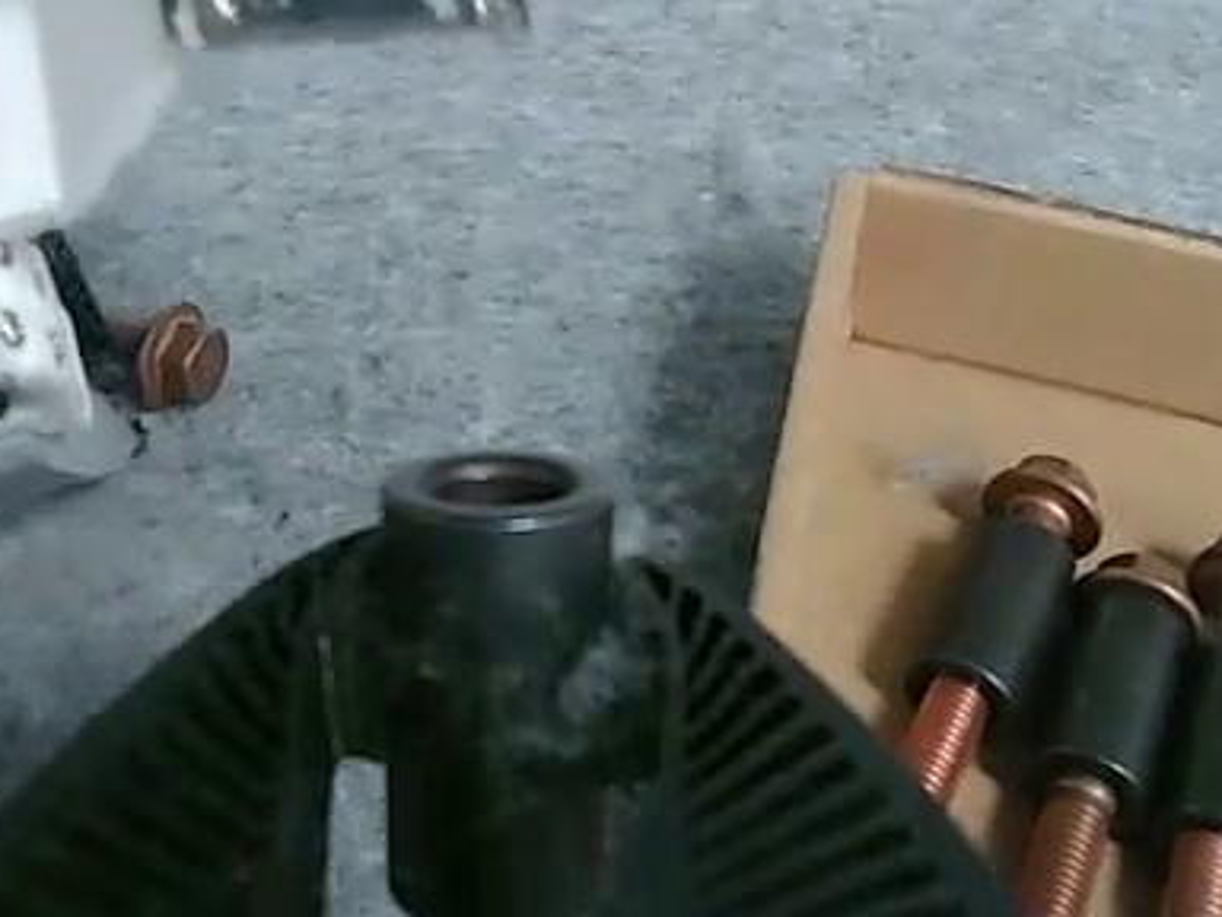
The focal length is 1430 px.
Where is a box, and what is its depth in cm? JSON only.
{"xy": [1172, 326], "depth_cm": 26.8}
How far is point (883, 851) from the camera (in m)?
0.090
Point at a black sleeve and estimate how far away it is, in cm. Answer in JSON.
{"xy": [485, 705], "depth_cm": 10.4}
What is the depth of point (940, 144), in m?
0.352
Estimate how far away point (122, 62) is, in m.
0.156
